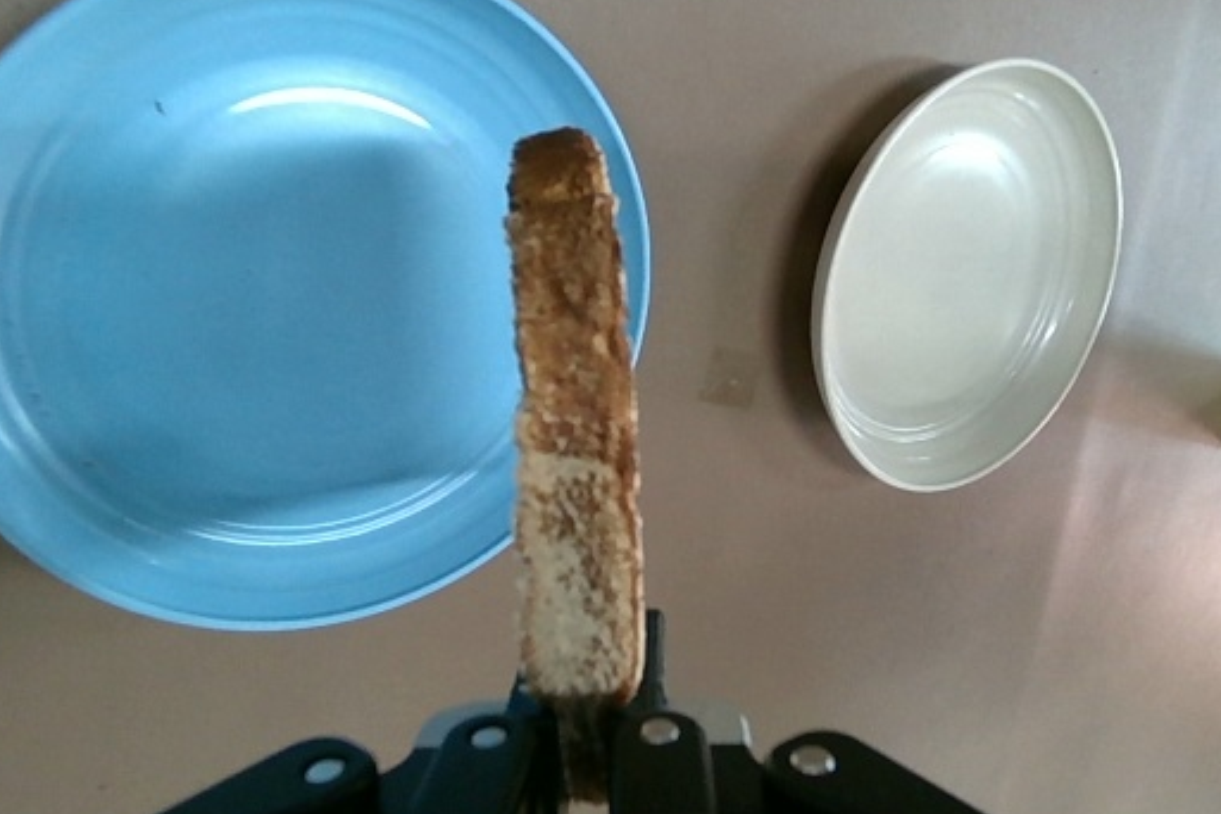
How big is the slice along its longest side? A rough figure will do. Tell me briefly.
From one end to the other, the slice is roughly 0.10 metres.
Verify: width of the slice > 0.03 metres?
No
